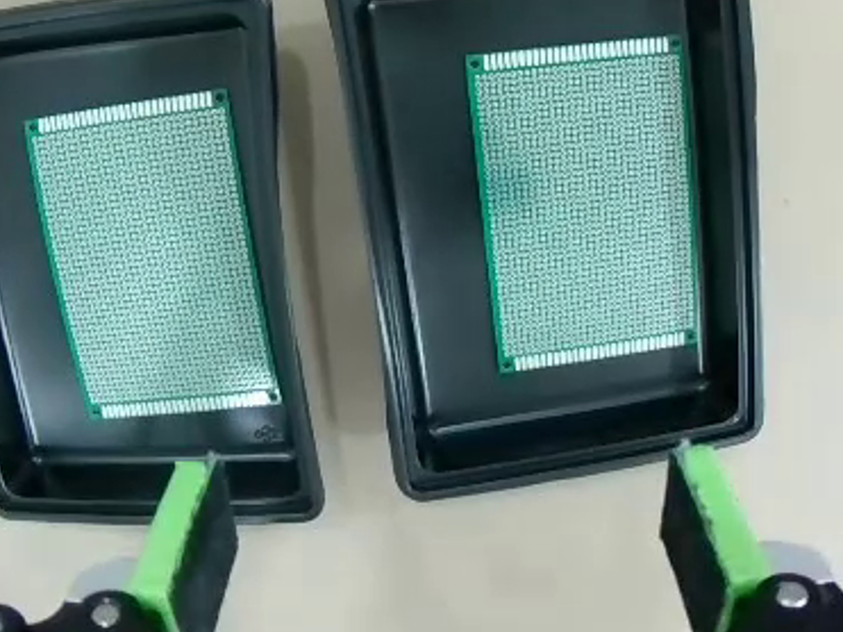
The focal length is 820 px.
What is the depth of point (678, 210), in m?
0.298
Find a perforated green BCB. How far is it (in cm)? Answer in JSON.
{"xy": [580, 126], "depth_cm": 28.9}
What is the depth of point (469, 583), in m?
0.330
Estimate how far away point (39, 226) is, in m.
0.282
